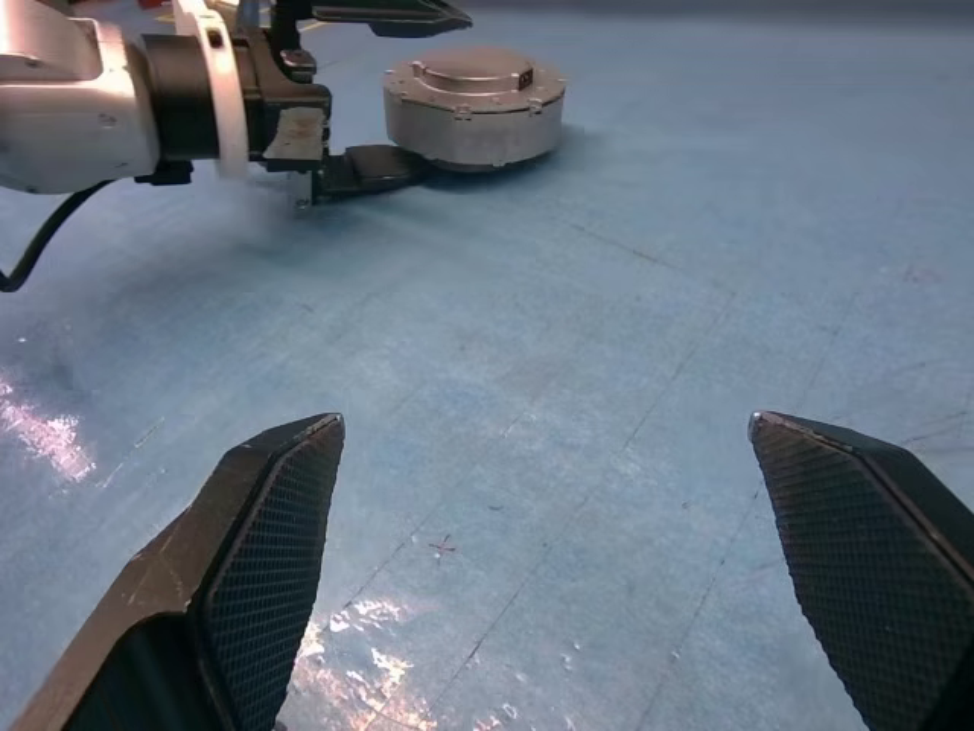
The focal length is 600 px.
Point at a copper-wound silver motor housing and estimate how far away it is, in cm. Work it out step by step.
Location: (475, 110)
Endpoints: (385, 109), (562, 109)
Size in pixels = 562 - 385 = 177 px
Physical size ≈ 10.1 cm
Distance from the camera = focal length * physical size / size in pixels = 600 * 10.1 / 177 = 34.2 cm
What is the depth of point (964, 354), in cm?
20.8
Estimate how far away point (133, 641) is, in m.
0.056
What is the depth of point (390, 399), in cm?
22.0
